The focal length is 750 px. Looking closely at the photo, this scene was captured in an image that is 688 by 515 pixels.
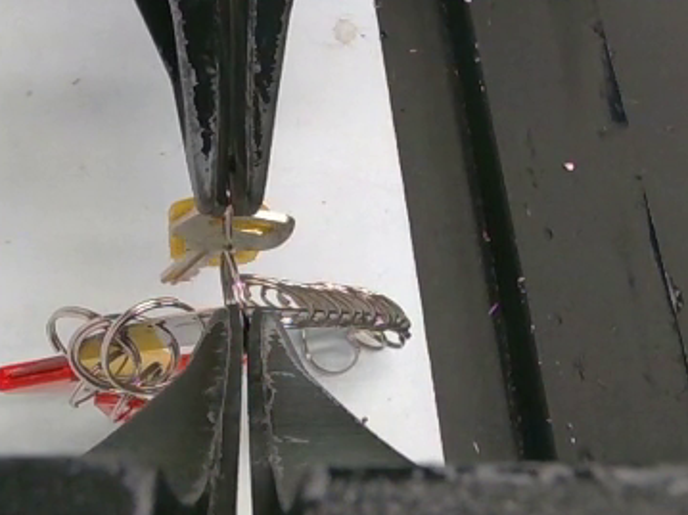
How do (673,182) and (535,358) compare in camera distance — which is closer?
(535,358)

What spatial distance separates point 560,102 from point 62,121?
217 millimetres

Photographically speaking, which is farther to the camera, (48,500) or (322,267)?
(322,267)

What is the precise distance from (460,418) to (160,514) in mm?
274

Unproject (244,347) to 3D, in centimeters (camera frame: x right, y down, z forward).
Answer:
(-1.7, 1.5, 12.5)

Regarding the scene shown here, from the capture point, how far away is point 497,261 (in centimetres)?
32.6

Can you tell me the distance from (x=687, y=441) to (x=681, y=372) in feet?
0.087

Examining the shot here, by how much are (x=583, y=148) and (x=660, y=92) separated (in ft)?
0.155

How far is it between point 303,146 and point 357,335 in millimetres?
84

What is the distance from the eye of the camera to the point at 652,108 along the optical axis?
346 mm

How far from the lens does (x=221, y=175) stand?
138 millimetres

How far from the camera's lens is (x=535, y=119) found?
13.28 inches

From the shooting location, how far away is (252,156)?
0.137 m

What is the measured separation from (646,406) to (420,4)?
20.2cm

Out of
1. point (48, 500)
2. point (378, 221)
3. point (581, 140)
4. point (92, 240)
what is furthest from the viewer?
point (581, 140)

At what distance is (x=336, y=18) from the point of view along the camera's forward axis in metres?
0.339

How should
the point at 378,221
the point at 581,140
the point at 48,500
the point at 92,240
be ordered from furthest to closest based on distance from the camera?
the point at 581,140 → the point at 378,221 → the point at 92,240 → the point at 48,500

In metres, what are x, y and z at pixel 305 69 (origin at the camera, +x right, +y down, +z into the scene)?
(-0.017, -0.083, 0.329)

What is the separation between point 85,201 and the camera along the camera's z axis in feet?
0.967

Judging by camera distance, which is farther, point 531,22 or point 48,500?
point 531,22

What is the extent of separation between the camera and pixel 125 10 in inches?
12.65

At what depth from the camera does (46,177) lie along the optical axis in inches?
11.61

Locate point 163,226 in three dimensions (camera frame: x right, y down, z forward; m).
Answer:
(-0.073, -0.012, 0.298)
